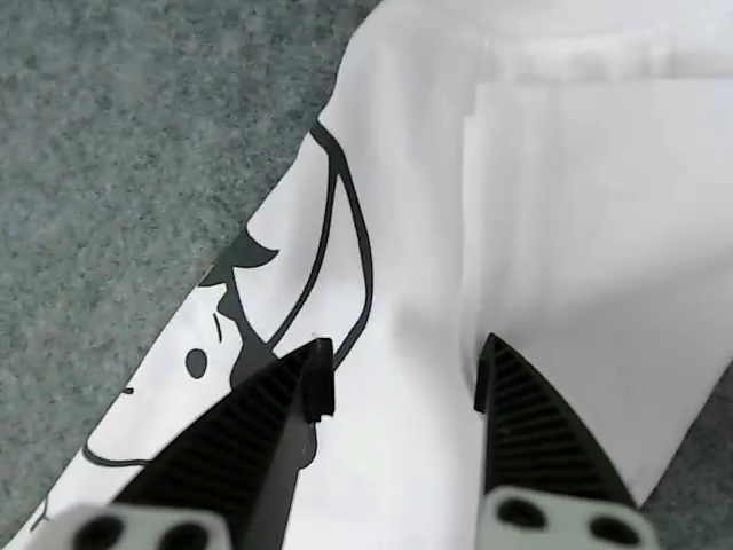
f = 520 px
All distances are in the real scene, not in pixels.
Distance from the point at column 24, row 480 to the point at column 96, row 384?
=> 5.2 cm
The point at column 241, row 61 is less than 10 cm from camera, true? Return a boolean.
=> false
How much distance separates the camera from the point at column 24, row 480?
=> 20.1 cm
